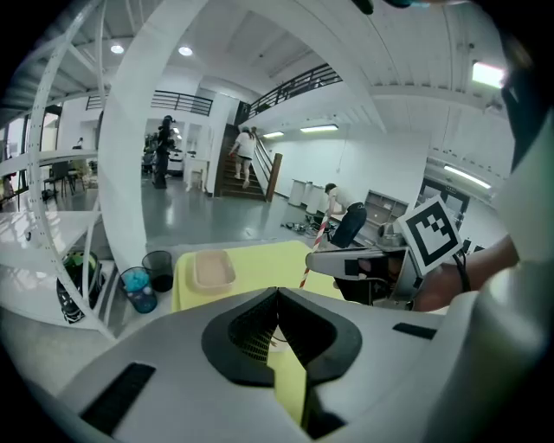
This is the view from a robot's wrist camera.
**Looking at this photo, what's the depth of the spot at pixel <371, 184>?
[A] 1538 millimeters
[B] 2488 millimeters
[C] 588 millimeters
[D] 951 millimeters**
B

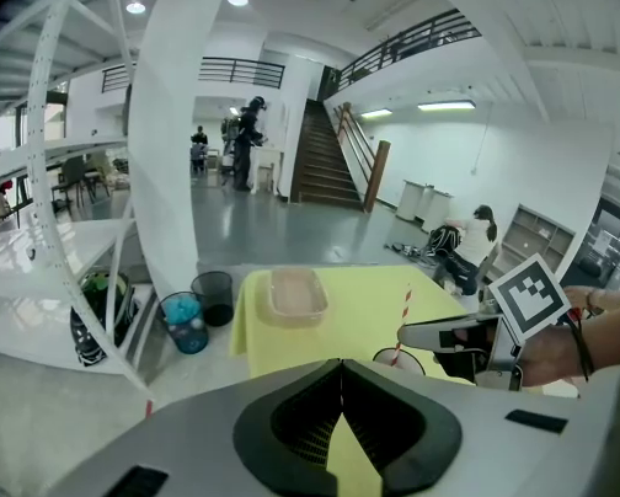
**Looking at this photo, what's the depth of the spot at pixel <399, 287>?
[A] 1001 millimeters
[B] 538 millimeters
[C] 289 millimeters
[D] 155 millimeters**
B

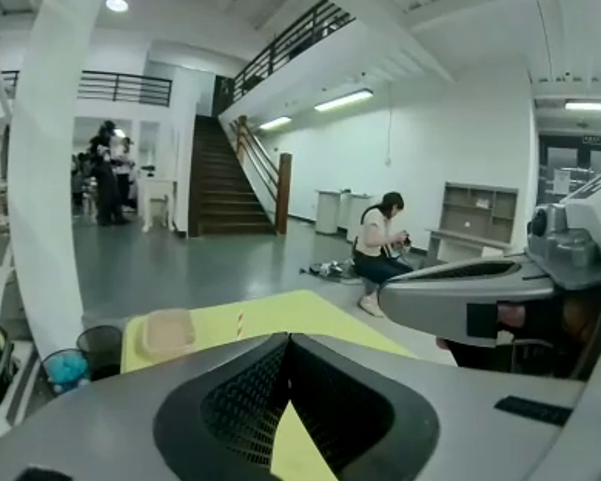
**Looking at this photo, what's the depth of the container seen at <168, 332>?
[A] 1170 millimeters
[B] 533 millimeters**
B

